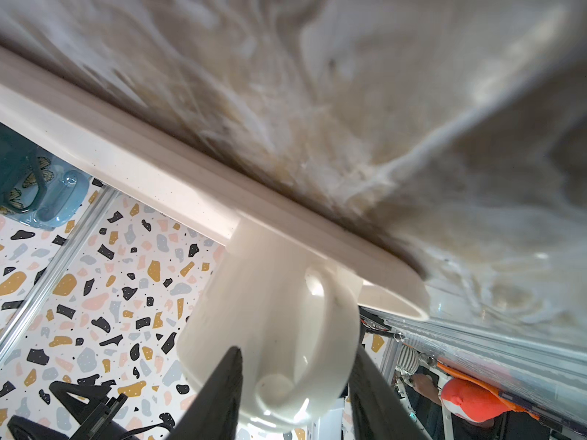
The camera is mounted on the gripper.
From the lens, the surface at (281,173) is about 82 millimeters away.
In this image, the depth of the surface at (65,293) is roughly 749 millimeters.
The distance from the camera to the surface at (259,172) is 89 millimeters.
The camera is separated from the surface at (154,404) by 717 millimeters.
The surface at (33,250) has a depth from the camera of 671 millimeters.
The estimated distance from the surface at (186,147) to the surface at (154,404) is 892 millimeters.
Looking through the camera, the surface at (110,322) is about 747 millimeters away.
